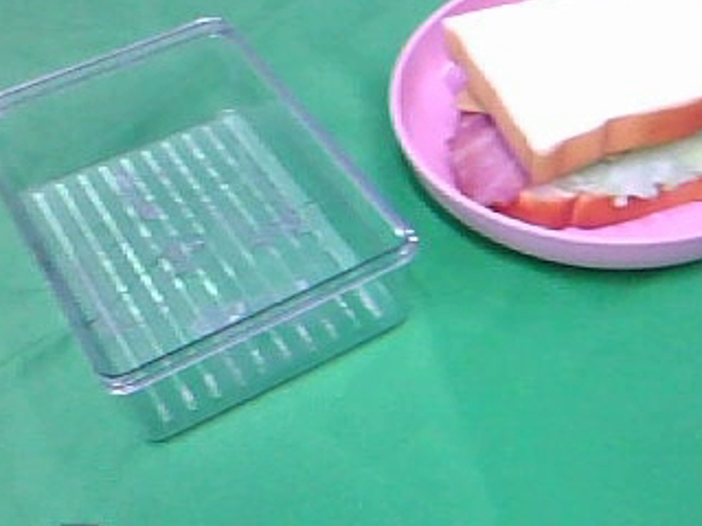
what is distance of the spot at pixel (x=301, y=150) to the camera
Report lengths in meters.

0.506 meters

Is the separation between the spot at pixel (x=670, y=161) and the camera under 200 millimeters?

no

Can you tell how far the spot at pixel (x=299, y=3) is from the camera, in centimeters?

63.3 centimeters

